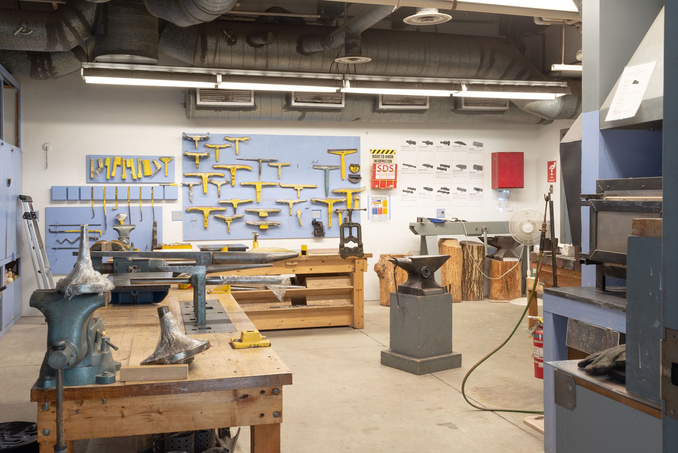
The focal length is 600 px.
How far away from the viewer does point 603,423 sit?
1.57m

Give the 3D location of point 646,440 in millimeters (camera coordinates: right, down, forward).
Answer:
(743, 515, 1441)

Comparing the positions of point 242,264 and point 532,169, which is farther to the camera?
point 532,169

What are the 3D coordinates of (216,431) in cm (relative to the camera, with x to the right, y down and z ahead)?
(-64, 108, 314)

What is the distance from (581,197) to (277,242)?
201 inches

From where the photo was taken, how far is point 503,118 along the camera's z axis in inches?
312

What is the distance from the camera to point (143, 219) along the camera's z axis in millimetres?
7000

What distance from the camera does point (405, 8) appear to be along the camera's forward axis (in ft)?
23.7

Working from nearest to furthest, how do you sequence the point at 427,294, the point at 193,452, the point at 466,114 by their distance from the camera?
the point at 193,452 < the point at 427,294 < the point at 466,114

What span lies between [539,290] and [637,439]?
4518 mm

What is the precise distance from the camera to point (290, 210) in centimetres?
743

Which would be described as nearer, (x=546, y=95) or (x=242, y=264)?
(x=242, y=264)

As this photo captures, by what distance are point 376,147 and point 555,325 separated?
5.28 meters

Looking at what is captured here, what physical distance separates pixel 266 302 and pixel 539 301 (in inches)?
145

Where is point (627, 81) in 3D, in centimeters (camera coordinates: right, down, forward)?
(138, -69, 284)

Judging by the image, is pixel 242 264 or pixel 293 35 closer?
pixel 242 264

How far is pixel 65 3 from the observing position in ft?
17.1

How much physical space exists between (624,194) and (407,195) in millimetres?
5420

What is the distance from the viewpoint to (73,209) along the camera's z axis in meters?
6.83

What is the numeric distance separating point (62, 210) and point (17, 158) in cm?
75

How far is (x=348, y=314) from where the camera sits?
6.25 metres

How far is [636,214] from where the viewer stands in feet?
7.84

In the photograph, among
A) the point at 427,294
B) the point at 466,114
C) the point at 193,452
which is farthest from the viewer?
the point at 466,114
